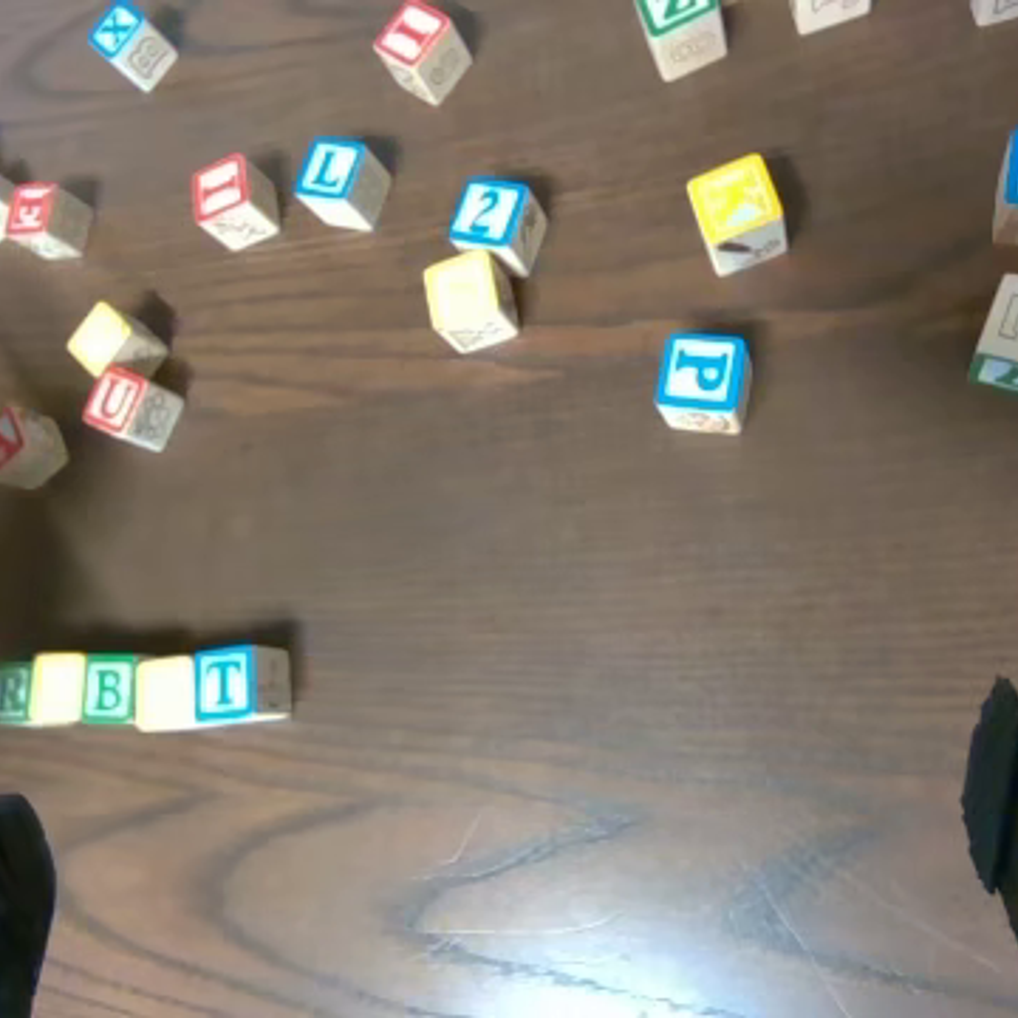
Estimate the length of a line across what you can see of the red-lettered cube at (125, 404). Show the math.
Real size ≈ 4.1 cm
Edges: (95, 391), (175, 427)
Size in the image = √((175 - 95)² + (427 - 391)²) = 88 px
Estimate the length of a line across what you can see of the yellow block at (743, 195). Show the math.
Real size ≈ 2.9 cm
Edges: (698, 213), (771, 184)
Size in the image = √((771 - 698)² + (213 - 184)²) = 79 px
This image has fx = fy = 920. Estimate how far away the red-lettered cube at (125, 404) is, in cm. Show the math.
Distance = focal length × real size / size in the image = 920 × 4.1 / 88 = 42.9 cm
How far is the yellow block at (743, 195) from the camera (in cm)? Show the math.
Distance = focal length × real size / size in the image = 920 × 2.9 / 79 = 33.8 cm
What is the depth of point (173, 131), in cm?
51.3
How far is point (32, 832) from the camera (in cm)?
9.5
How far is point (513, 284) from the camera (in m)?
0.414
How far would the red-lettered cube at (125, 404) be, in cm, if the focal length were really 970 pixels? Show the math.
Distance = focal length × real size / size in the image = 970 × 4.1 / 88 = 45.2 cm
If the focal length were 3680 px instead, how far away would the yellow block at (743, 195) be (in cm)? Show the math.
Distance = focal length × real size / size in the image = 3680 × 2.9 / 79 = 135.1 cm
